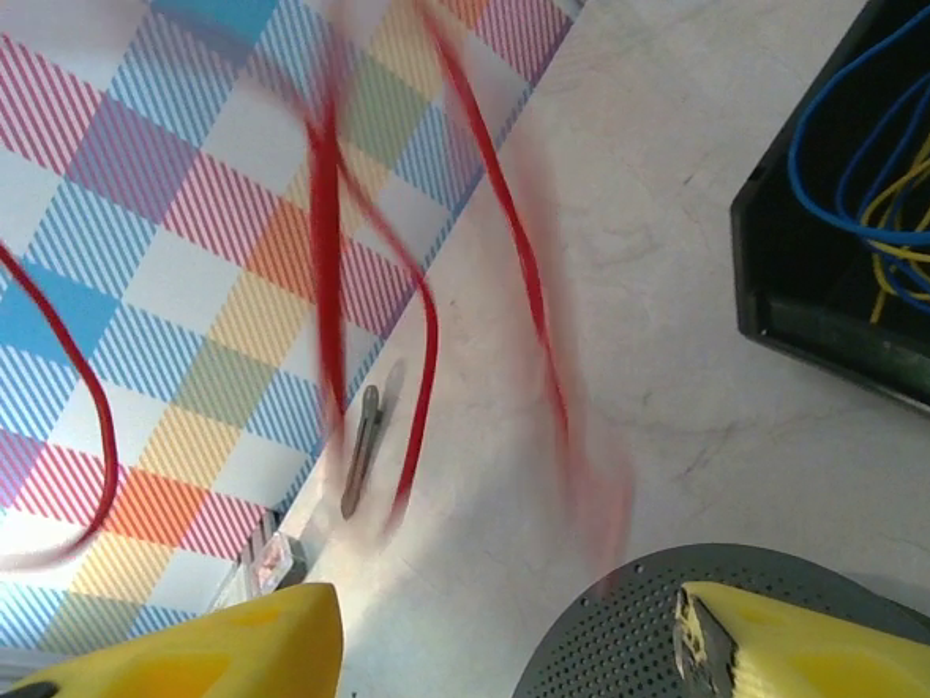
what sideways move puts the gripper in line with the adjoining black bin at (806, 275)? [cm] 13.8 centimeters right.
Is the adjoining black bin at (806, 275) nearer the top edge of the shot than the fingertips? Yes.
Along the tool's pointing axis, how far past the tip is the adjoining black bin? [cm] 20.7 centimeters.
